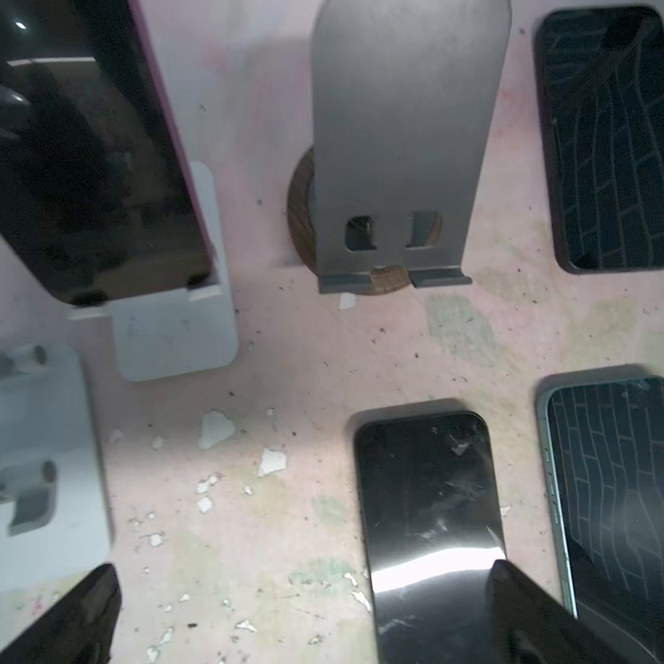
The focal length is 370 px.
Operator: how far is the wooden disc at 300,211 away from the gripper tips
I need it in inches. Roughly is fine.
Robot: 6 in
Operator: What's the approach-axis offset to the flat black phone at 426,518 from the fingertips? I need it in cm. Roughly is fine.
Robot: 7 cm
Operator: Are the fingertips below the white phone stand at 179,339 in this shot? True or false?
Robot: True
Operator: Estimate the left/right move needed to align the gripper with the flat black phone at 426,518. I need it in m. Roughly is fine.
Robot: 0.06 m right
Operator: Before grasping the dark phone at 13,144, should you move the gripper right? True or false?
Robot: False
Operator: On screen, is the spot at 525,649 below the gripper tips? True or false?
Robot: True
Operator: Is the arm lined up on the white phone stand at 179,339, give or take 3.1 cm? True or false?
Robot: False
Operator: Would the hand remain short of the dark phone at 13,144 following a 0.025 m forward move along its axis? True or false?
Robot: True
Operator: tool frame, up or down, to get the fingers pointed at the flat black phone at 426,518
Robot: Down
